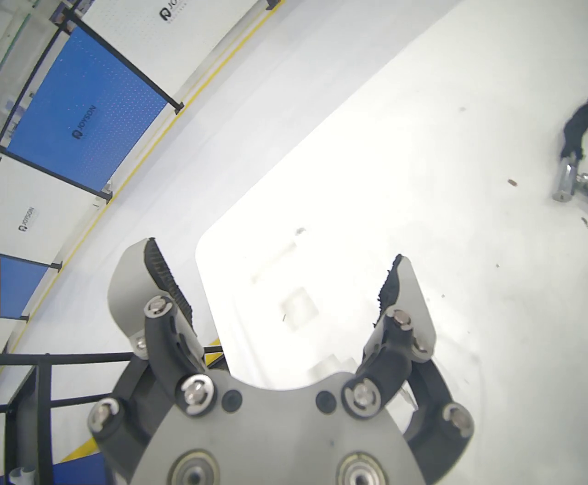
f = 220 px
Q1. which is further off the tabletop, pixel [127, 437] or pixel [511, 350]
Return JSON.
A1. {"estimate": "pixel [127, 437]"}

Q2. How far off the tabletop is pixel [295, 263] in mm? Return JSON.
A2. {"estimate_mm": 35}

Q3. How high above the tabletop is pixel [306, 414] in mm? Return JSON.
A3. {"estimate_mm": 245}

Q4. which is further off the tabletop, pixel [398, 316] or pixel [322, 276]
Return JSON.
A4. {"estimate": "pixel [398, 316]"}

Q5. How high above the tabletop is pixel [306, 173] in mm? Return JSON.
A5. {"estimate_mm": 0}

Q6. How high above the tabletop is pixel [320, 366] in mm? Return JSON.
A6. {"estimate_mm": 37}

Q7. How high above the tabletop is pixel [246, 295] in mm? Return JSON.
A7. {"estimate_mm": 40}

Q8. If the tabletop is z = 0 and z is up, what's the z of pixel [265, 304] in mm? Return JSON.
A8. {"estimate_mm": 38}

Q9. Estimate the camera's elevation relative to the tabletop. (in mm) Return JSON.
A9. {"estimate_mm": 308}

